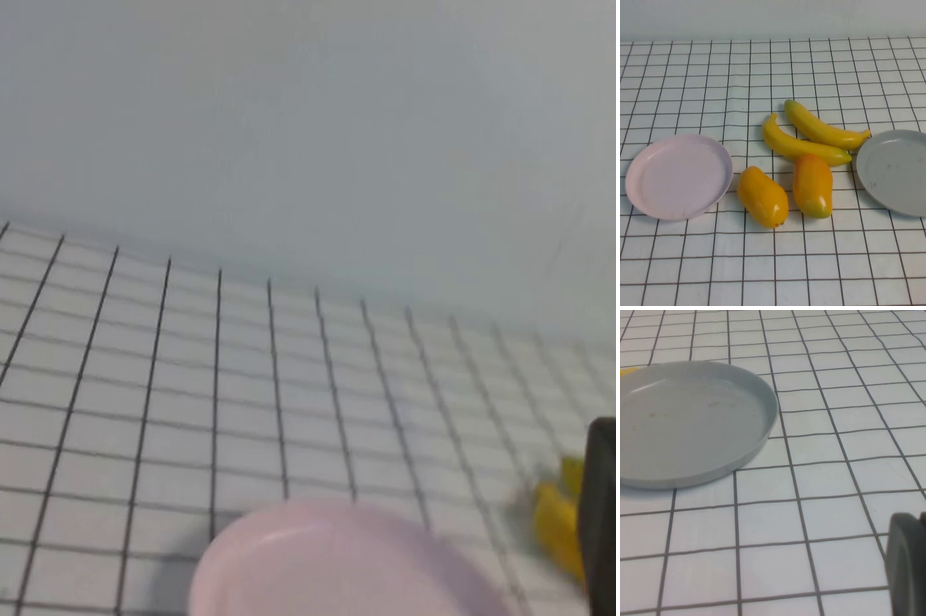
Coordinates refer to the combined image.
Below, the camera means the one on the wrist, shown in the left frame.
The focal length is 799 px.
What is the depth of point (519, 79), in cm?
67.7
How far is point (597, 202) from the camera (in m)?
0.76
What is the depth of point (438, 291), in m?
0.80
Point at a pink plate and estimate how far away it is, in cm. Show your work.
Pixel: (324, 562)
Opposite edges: (202, 557), (464, 557)
Apparent size = 464 - 202 = 262 px
Real size ≈ 15.7 cm
Distance = focal length × real size / apparent size = 799 × 15.7 / 262 = 47.9 cm
